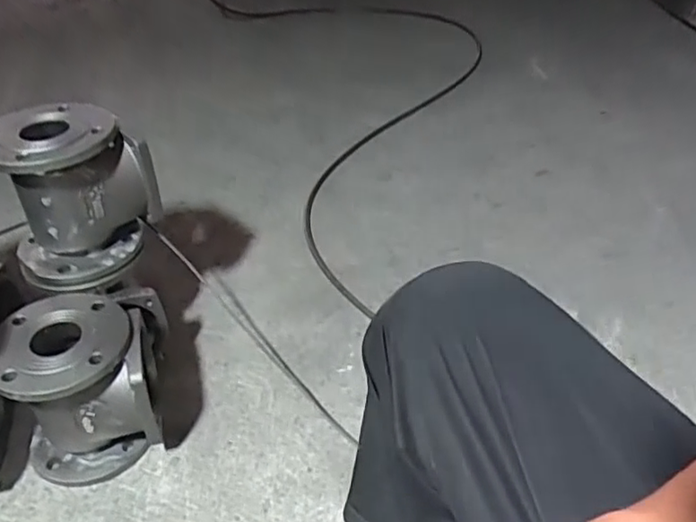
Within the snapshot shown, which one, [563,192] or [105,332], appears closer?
[105,332]

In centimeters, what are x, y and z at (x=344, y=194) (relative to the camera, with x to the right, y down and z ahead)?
(-0.6, -12.7, 119.6)

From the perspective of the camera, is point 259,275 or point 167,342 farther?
point 259,275

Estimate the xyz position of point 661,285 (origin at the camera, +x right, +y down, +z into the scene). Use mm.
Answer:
(617, 49, 1252)

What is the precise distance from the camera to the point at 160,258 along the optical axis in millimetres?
1026

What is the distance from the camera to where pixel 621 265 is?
4.042 ft

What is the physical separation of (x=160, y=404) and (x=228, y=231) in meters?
0.379

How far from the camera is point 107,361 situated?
76.5 centimetres

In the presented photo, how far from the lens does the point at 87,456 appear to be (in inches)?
33.43

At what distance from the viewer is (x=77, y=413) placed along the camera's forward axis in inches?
30.95

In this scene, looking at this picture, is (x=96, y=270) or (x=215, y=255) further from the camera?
(x=215, y=255)

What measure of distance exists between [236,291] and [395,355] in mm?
667

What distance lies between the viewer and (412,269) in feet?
3.616

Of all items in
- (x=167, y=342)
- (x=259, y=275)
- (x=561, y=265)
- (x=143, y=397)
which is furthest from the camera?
(x=561, y=265)

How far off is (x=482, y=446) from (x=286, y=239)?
29.66 inches

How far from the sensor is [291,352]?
0.987 meters

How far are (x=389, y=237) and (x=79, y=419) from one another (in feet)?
1.839

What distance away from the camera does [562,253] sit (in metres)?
1.214

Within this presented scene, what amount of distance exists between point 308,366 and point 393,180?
1.375 ft

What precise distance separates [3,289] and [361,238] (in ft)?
1.846

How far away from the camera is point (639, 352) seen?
3.258 feet

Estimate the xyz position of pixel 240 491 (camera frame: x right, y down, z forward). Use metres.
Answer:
(-0.142, 0.305, 0.830)

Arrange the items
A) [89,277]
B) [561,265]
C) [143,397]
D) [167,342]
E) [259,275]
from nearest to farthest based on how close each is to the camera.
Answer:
[143,397] → [89,277] → [167,342] → [259,275] → [561,265]
